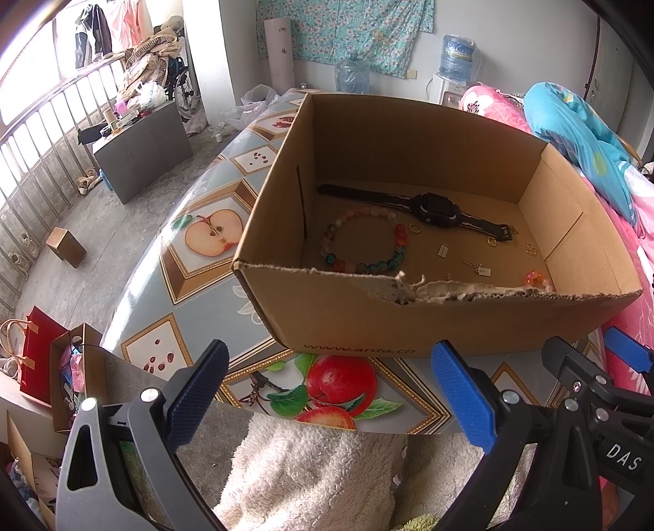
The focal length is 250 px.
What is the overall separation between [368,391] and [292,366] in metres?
0.059

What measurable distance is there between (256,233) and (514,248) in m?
0.285

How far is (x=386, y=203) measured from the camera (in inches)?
10.47

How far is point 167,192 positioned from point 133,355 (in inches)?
49.73

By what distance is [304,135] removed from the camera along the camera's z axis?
0.199m

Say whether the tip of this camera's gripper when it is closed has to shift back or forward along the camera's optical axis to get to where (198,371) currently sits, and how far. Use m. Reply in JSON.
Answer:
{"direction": "back", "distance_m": 0.051}

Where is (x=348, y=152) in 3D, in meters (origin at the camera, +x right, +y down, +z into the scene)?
(0.024, -0.141, 0.265)

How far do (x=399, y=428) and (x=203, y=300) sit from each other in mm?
195

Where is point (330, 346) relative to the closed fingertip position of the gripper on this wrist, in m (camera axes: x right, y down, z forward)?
(0.002, 0.012, 0.033)

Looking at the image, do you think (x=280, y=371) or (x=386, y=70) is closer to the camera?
(x=280, y=371)

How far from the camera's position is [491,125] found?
0.203 m

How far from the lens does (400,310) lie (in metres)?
0.107

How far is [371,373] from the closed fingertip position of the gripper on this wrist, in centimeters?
6.8

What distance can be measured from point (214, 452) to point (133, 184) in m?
1.422

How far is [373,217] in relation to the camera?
25.9cm

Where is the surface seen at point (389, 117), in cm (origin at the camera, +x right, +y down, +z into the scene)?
(6.5, -16.8, 22.2)

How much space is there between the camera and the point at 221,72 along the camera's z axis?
1149mm

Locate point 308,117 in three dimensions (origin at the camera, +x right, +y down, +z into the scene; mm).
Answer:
(-18, -151, 206)

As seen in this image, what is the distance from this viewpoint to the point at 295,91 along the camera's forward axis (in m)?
0.558

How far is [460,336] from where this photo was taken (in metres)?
0.133

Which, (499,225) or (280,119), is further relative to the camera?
(280,119)

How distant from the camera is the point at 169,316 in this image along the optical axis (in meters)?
0.199

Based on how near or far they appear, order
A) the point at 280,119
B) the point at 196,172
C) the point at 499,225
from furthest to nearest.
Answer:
the point at 196,172, the point at 280,119, the point at 499,225

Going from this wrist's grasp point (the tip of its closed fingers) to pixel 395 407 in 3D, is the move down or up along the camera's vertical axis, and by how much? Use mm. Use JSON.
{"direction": "down", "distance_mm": 61}

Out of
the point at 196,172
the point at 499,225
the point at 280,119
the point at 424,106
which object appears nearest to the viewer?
the point at 424,106

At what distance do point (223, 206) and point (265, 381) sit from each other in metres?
0.208

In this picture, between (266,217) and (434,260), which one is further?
(434,260)
